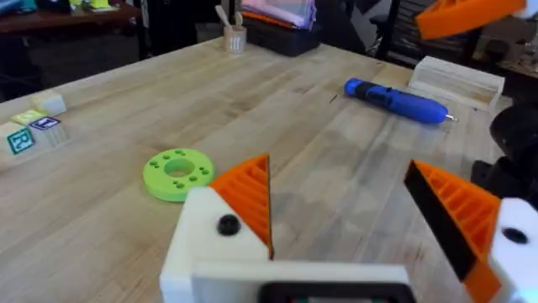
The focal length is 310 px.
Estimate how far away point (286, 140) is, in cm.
50.8
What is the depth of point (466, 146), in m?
0.563
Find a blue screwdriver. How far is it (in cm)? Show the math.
Location: (417, 108)
Edge pixels: (344, 87), (456, 119)
Span in pixels = sqrt((456 - 344)^2 + (119 - 87)^2) = 116 px
True span: about 24.4 cm
Distance from the camera = focal length * true span / span in pixels = 310 * 24.4 / 116 = 65.2 cm
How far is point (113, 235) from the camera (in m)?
0.324
